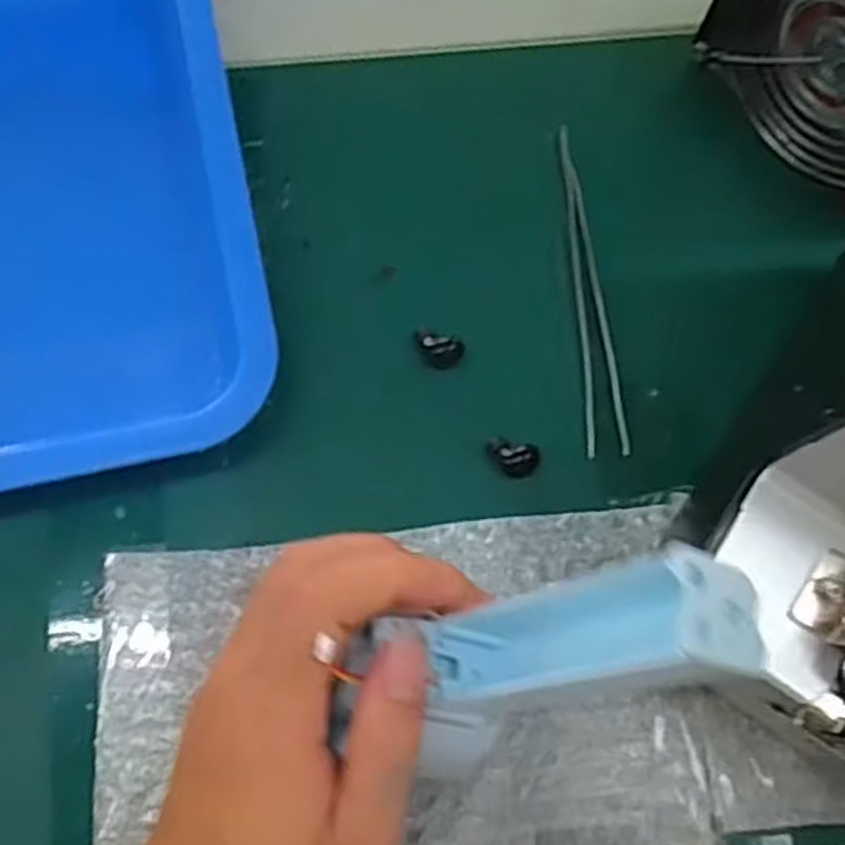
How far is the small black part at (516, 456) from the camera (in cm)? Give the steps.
Edges: (485, 450), (540, 460)
Actual size ≈ 2.2 cm
Size in the image = sqrt((540 - 485)^2 + (460 - 450)^2) = 56 px
Focal length ≈ 890 px
Distance = focal length * actual size / size in the image = 890 * 2.2 / 56 = 35.0 cm
